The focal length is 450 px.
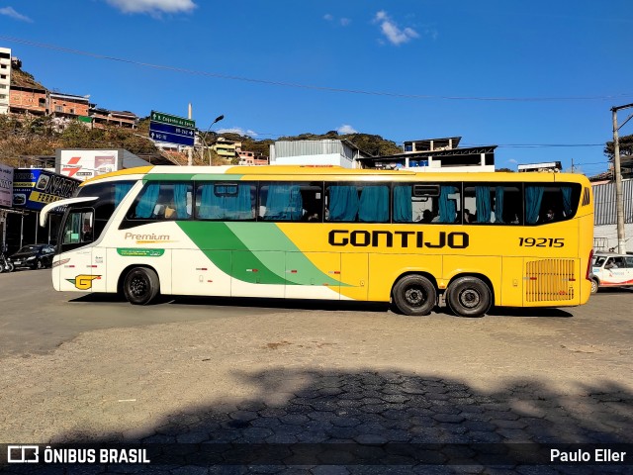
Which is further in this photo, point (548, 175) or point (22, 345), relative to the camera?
point (548, 175)

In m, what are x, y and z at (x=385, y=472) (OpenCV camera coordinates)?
(0.48, 1.65, 3.13)

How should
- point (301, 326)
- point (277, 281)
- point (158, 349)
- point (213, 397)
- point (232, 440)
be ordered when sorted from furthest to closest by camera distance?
point (277, 281) > point (301, 326) > point (158, 349) > point (213, 397) > point (232, 440)

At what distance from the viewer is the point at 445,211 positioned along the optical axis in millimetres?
10344

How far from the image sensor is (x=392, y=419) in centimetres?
410

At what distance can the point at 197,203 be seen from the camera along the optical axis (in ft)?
36.2

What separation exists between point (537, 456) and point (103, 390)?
4.22m

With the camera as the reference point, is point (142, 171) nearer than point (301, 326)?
No

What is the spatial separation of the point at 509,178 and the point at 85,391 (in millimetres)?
9322

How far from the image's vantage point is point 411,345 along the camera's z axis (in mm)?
7211

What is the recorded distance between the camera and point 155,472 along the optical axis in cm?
310

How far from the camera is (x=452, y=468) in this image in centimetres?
320

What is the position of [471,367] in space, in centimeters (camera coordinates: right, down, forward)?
(204, 172, 590)

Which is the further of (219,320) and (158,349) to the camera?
(219,320)

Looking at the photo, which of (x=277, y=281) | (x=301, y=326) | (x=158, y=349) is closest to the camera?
(x=158, y=349)

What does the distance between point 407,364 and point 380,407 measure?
5.65ft

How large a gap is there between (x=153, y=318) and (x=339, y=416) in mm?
6514

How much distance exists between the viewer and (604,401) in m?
4.62

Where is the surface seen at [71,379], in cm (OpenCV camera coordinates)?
(-285, 165, 520)

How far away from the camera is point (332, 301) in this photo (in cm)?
1290

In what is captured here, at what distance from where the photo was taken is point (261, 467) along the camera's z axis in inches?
125

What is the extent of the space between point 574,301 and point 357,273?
15.8 feet

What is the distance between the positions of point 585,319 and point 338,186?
6459mm
